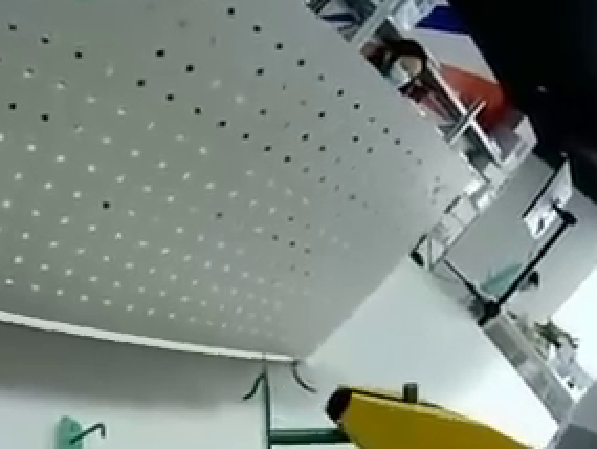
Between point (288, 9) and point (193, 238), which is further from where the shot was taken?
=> I'd go with point (193, 238).
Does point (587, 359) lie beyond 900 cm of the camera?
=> No.
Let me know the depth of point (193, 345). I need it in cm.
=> It's 50.5 cm away.
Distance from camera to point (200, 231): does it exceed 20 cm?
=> Yes.
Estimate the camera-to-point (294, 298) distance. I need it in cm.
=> The depth is 53.7 cm.
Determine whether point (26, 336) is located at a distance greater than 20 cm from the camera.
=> Yes.
